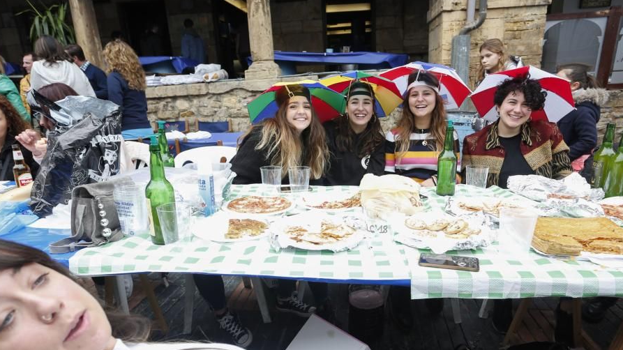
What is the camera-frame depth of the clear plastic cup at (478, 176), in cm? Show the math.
Opposite edges: (464, 177), (488, 177)
Actual size parallel to the image plane ≈ 15.8 cm
Size in pixels = 488 - 464 = 24 px
Focal length ≈ 360 px
Distance from the camera = focal length × actual size / size in pixels = 360 × 15.8 / 24 = 237.0 cm
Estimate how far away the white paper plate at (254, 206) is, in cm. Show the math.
Opposite edges: (226, 204), (291, 206)
Actual size parallel to the image plane ≈ 35.2 cm
Size in pixels = √((291 - 226)² + (206 - 204)²) = 65 px
Distance from the camera = focal length × actual size / size in pixels = 360 × 35.2 / 65 = 195.0 cm
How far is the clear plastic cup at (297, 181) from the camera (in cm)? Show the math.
Opposite edges: (299, 166), (299, 192)
Actual size parallel to the image plane ≈ 16.9 cm
Size in pixels = 192 - 166 = 26 px
Distance from the camera = focal length × actual size / size in pixels = 360 × 16.9 / 26 = 234.0 cm
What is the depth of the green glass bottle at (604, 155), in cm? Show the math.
Opposite edges: (613, 123), (593, 187)
Actual size parallel to the image plane ≈ 40.2 cm
Size in pixels = √((613 - 593)² + (187 - 123)²) = 67 px
Distance from the camera = focal length × actual size / size in pixels = 360 × 40.2 / 67 = 216.0 cm
